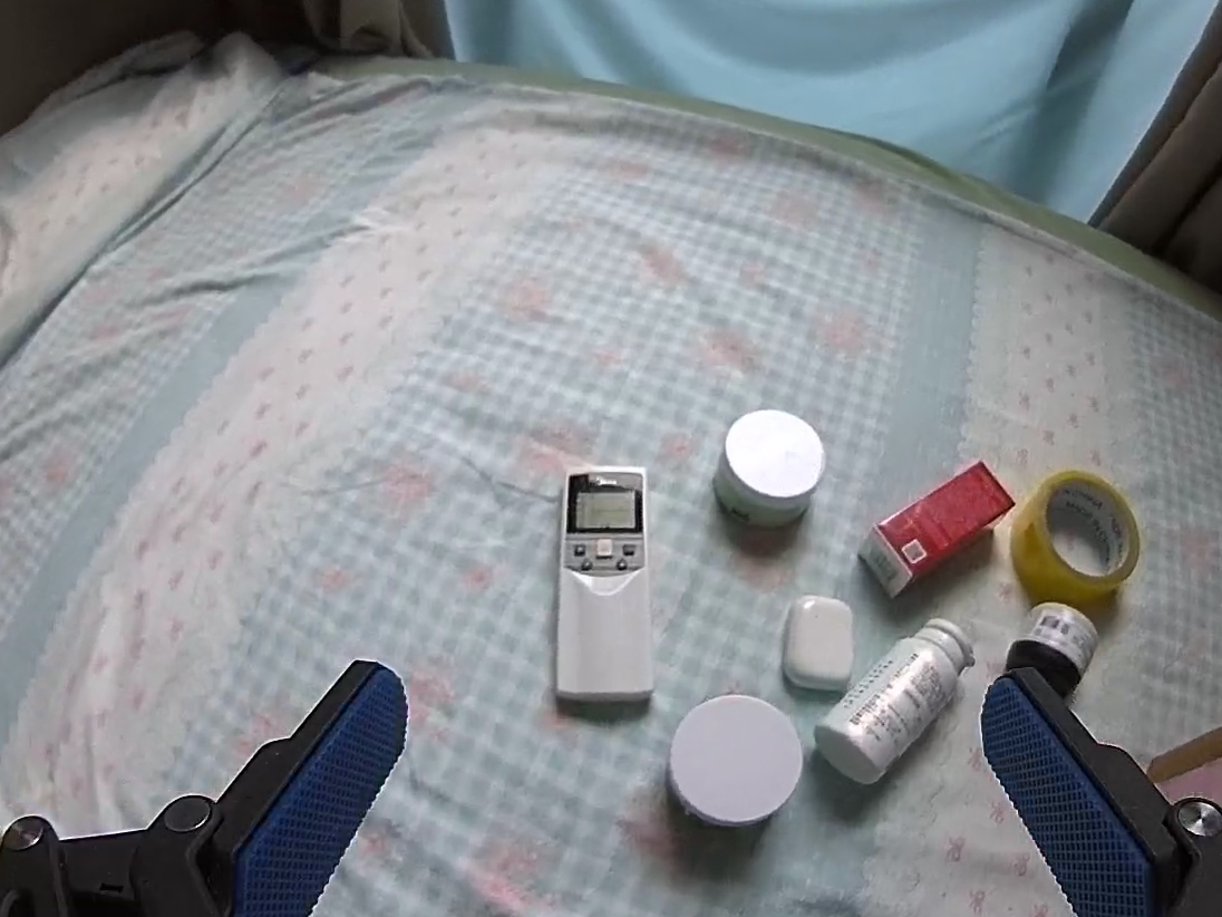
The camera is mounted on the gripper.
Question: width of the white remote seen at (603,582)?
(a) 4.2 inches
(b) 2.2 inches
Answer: (b)

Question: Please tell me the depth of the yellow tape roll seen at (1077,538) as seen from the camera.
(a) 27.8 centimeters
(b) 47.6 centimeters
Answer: (b)

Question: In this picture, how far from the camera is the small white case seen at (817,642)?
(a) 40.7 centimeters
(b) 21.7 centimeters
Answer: (a)

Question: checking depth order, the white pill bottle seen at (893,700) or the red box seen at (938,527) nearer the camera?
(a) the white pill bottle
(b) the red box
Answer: (a)

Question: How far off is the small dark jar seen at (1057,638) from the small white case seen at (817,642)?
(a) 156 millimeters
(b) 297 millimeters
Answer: (a)

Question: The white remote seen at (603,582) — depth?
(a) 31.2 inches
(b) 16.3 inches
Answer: (b)

